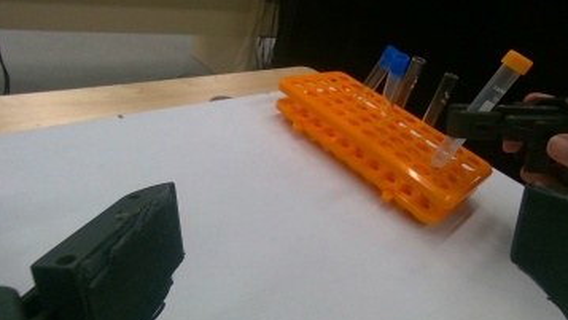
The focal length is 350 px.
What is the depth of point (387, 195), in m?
0.345
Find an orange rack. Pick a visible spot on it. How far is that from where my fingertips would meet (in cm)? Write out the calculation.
Where the fingertips would meet: at (340, 195), depth ≈ 11.2 cm
Orange rack: at (376, 137), depth ≈ 36.1 cm
Forward = object depth − fingertip depth = 36.1 − 11.2 = 24.9 cm
Right of the fingertips ≈ 5.9 cm
Down from the fingertips ≈ -5.6 cm
Distance = √(forward² + right² + down²) = √(24.9² + 5.9² + (-5.6)²) = 26.2 cm
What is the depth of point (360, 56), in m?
1.321
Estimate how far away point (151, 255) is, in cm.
7.8
